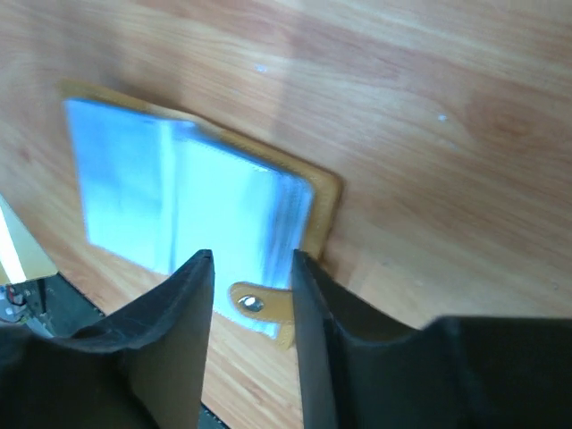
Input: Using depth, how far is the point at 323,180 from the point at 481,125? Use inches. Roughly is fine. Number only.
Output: 2
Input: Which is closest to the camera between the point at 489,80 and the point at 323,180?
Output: point at 489,80
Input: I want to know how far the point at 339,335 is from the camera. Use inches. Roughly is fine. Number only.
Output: 3
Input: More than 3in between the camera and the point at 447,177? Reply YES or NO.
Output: YES
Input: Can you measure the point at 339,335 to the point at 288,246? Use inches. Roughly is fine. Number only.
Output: 4
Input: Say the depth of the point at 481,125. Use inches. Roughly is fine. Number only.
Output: 5
